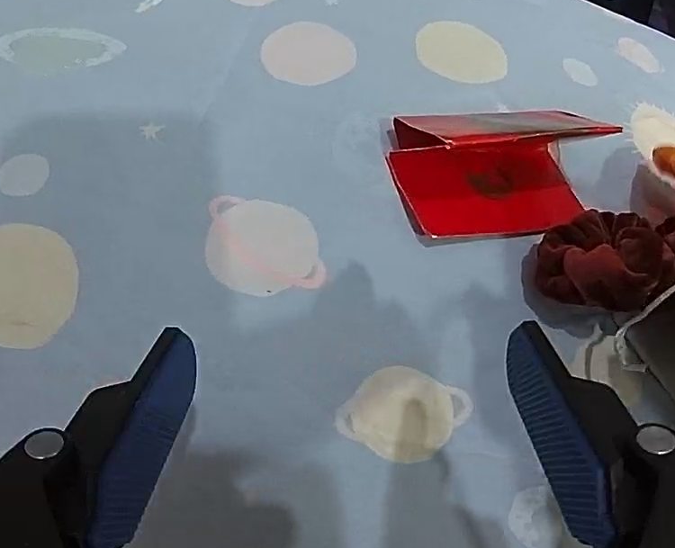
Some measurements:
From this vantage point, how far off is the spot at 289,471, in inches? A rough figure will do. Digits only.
7
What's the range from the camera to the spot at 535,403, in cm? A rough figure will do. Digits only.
10
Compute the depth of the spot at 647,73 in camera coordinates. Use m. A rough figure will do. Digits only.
0.31
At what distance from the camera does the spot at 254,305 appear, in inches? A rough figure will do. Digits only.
8
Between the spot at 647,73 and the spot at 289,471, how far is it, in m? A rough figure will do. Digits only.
0.32
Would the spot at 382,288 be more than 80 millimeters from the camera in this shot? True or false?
True.
